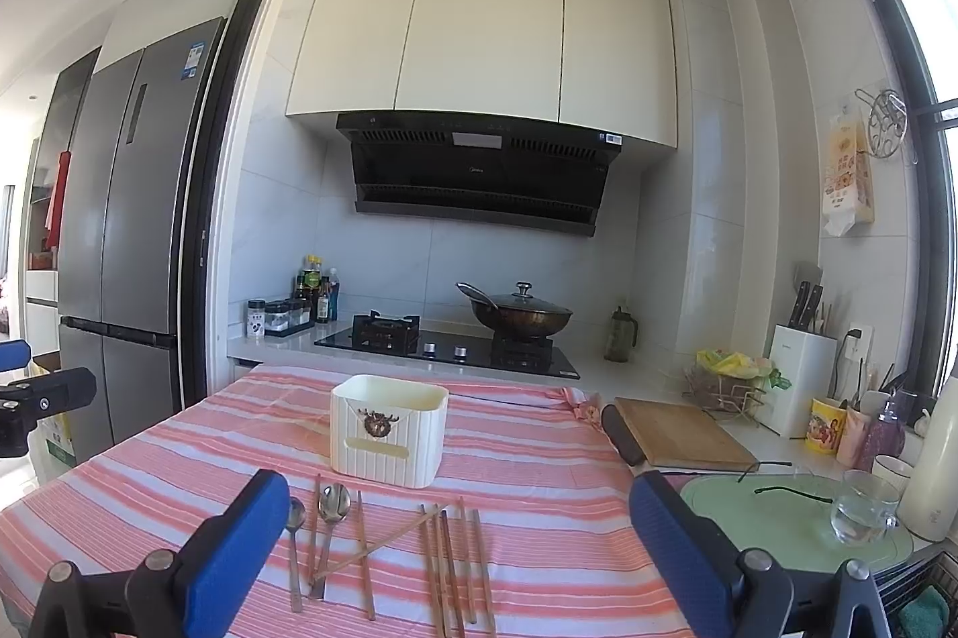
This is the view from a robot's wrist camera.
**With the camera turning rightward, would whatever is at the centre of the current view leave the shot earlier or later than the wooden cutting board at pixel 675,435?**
Earlier

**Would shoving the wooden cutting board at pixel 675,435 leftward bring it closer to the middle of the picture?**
Yes

